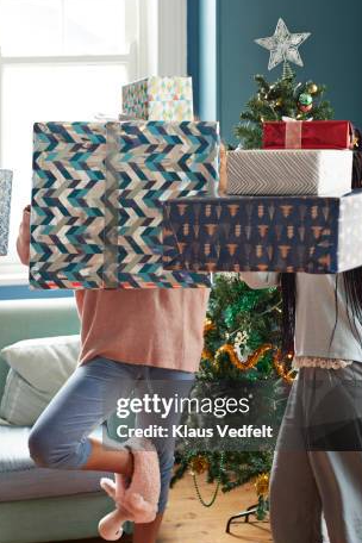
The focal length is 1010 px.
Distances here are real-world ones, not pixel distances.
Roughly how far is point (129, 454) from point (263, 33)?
7.58 feet

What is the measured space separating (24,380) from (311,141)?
2583 millimetres

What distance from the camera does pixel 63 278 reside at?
4.31 ft

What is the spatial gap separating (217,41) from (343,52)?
22.6 inches

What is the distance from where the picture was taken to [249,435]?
5.96 feet

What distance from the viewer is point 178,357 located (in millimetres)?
2779

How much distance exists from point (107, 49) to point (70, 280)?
11.3ft

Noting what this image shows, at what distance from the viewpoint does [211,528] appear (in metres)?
3.73

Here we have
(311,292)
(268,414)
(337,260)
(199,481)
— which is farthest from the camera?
(199,481)

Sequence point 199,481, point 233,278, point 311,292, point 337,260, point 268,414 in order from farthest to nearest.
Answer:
1. point 199,481
2. point 233,278
3. point 311,292
4. point 268,414
5. point 337,260

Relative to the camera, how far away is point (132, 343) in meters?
2.74

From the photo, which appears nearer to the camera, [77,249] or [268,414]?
[77,249]

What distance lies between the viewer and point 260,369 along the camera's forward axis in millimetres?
3571

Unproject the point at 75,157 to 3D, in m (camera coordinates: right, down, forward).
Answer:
(-0.14, -0.15, 1.34)

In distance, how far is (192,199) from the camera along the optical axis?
1228 millimetres

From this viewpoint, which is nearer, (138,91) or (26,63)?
(138,91)

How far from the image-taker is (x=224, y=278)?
3.56m

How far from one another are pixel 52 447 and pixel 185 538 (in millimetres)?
1110

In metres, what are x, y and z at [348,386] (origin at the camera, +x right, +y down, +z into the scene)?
(0.41, 0.28, 2.45)

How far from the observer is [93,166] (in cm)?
133

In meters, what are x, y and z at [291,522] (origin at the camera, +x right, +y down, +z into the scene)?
(0.31, 0.72, 2.86)

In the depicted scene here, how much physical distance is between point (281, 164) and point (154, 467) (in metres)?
1.64

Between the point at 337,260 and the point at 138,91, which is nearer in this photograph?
the point at 337,260
